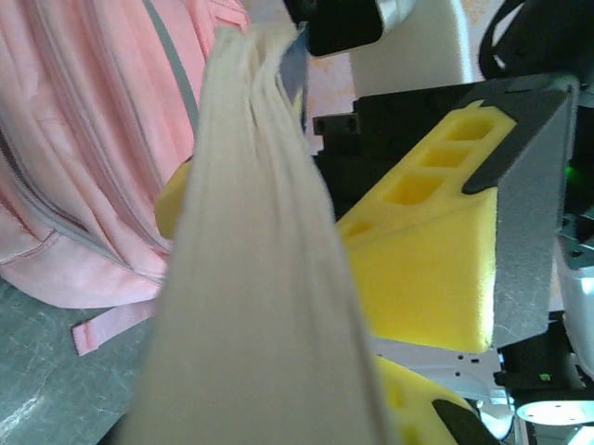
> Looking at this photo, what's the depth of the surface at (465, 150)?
Relative to the camera, the surface at (465, 150) sits at a depth of 0.080 metres.
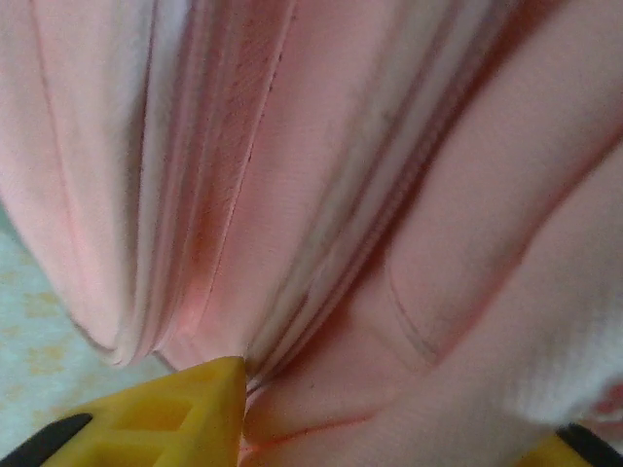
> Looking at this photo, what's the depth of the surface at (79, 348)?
Relative to the camera, the surface at (79, 348) sits at a depth of 0.624 metres.
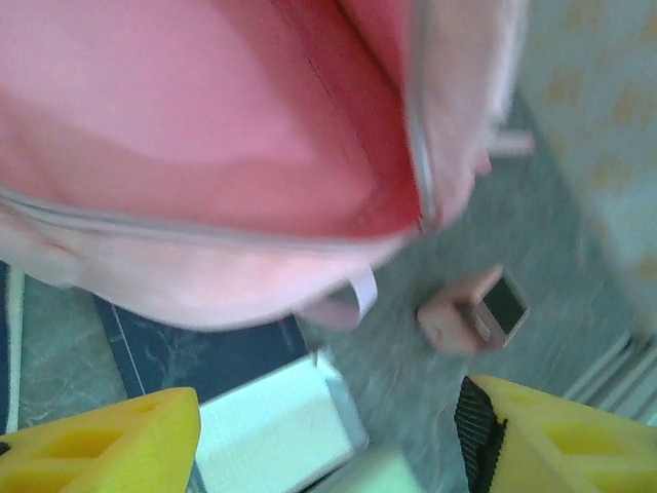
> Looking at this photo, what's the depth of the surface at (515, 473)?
Relative to the camera, the surface at (515, 473) sits at a depth of 0.067 metres.
